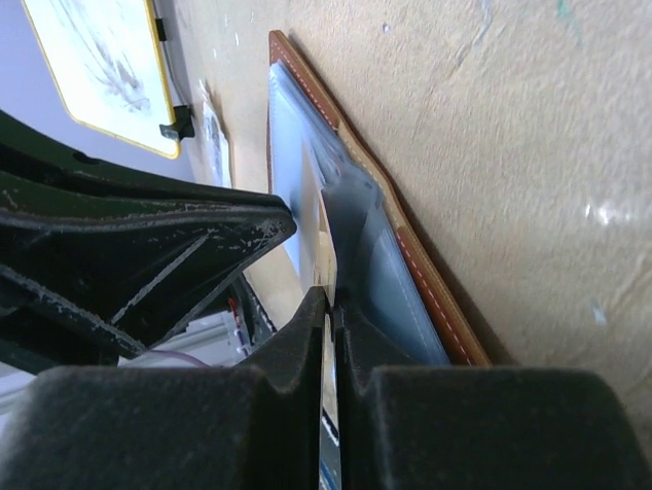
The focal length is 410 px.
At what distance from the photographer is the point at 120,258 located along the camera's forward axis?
0.15 metres

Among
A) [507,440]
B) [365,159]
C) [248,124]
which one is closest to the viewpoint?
[507,440]

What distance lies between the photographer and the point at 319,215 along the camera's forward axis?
132mm

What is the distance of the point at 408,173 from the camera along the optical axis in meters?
0.11

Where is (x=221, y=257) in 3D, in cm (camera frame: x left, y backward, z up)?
(4.2, -16.5, -0.5)

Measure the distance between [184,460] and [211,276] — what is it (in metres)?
0.14

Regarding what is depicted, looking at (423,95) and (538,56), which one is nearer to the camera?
(538,56)

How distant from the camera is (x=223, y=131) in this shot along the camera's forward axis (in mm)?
334

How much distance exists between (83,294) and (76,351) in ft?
0.08

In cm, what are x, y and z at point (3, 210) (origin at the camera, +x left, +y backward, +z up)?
(9.1, -11.5, 1.0)

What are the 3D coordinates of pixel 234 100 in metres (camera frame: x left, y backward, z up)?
(0.060, -0.268, 0.095)

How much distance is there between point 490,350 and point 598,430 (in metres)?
0.07

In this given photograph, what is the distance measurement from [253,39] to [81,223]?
124mm

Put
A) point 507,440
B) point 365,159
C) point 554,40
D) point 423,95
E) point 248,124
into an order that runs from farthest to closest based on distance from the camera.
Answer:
1. point 248,124
2. point 365,159
3. point 423,95
4. point 554,40
5. point 507,440

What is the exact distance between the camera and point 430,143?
0.315 ft

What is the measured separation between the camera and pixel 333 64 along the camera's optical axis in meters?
0.13

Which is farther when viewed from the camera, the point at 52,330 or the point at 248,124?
the point at 248,124

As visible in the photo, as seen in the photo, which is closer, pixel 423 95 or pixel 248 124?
pixel 423 95

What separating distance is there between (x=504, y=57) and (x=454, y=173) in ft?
0.09

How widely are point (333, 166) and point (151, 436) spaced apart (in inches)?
3.91

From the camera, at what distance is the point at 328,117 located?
128mm

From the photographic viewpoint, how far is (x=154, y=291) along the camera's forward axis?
0.16 meters

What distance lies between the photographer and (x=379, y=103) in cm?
11.2
